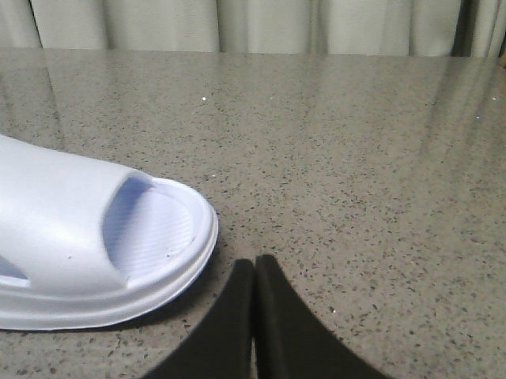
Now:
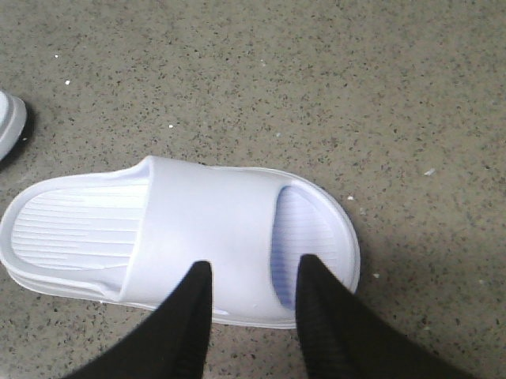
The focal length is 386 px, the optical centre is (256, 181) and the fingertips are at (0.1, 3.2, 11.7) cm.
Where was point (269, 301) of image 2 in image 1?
[92, 252]
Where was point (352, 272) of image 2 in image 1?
[204, 244]
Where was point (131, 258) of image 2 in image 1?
out of view
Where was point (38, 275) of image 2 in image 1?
out of view
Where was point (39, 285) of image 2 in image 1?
out of view
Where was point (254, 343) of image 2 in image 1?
[60, 353]
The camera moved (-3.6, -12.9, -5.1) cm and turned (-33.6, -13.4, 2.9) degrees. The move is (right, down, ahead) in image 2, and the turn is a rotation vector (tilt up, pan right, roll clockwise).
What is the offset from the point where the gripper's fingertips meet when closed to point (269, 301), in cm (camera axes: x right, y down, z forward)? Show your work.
Match in image 1: (92, 252)
Lens distortion: small
Without the rotation = (92, 252) rotated by (33.6, 13.4, -2.9) degrees = (184, 24)
Shift in y = 24 − 301 = -277 px
Pixels from centre = 24 − 181 = -157 px
Depth = (focal length × move down − pixels from centre × move ahead) / shift = (386 × (-12.9) − (-157) × (-5.1)) / (-277) = (-4979.4 − 800.7) / (-277) = -5780.1 / (-277) = 20.9 cm
Right of the camera = (x − centre x) × depth / focal length = (269 − 256) × 20.9 / 386 = 0.7 cm
Down from the camera = (y − centre y) × depth / focal length = (301 − 181) × 20.9 / 386 = 6.5 cm
Offset = (right, down, depth) − fingertips = (0.7, 6.5, 20.9) − (0.1, 3.2, 11.7) = (0.6, 3.3, 9.2) cm
Is that point where the fingertips would close? no
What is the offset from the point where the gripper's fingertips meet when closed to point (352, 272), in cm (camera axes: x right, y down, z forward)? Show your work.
Match in image 1: (204, 244)
Lens distortion: small
Without the rotation = (204, 244) rotated by (33.6, 13.4, -2.9) degrees = (294, 6)
Shift in y = 6 − 272 = -266 px
Pixels from centre = 6 − 181 = -175 px
Depth = (focal length × move down − pixels from centre × move ahead) / shift = (386 × (-12.9) − (-175) × (-5.1)) / (-266) = (-4979.4 − 892.5) / (-266) = -5871.9 / (-266) = 22.1 cm
Right of the camera = (x − centre x) × depth / focal length = (352 − 256) × 22.1 / 386 = 5.5 cm
Down from the camera = (y − centre y) × depth / focal length = (272 − 181) × 22.1 / 386 = 5.2 cm
Offset = (right, down, depth) − fingertips = (5.5, 5.2, 22.1) − (0.1, 3.2, 11.7) = (5.4, 2.0, 10.4) cm
Is that point where the fingertips would close? no
